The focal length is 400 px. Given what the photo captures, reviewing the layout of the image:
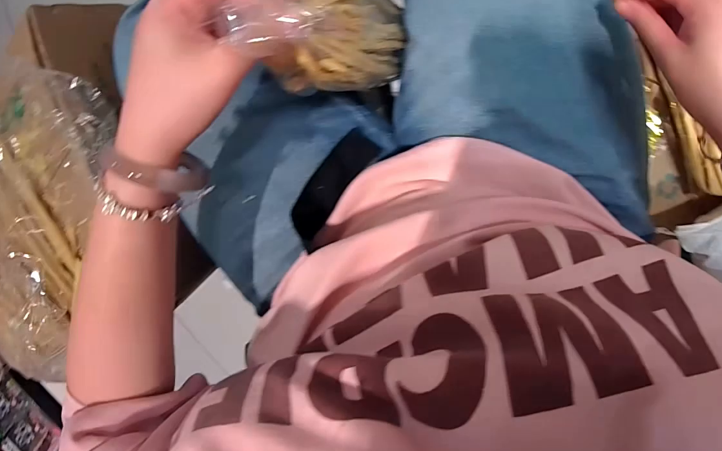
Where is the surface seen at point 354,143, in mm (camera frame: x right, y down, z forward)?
(-6, -71, 340)

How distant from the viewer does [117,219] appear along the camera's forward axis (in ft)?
0.564

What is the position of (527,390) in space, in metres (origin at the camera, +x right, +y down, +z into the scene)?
(0.052, 0.052, 0.110)

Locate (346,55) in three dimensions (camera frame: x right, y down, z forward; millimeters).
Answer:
(-10, -105, 229)

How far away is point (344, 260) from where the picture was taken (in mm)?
225

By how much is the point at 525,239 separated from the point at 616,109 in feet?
0.467

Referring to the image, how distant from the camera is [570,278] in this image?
15.7cm

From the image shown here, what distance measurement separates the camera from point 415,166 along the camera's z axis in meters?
0.283

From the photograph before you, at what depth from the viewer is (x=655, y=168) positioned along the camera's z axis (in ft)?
1.290

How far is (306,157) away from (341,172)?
3.2 cm

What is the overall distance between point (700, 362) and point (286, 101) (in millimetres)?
343

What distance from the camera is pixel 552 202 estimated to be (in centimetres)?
24.3

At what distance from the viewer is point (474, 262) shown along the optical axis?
181mm

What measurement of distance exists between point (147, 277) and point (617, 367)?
22.1cm

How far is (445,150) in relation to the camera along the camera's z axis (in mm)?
278

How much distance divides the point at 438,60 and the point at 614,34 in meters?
0.136

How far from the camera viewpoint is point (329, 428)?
12.6 cm
